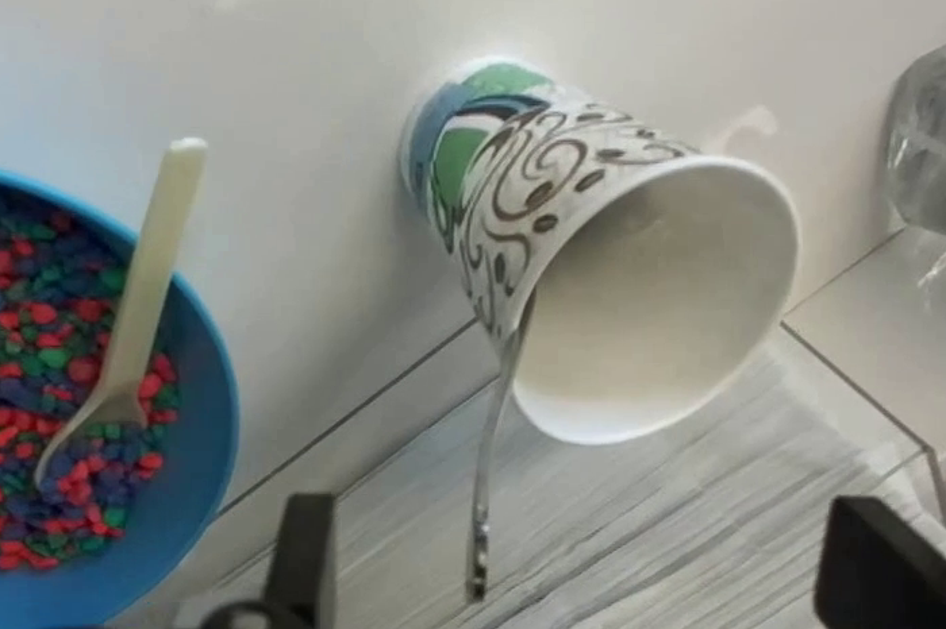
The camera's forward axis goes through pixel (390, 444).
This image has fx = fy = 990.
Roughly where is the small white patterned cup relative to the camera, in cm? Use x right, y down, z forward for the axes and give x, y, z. (3.5, -7.0, 25.9)
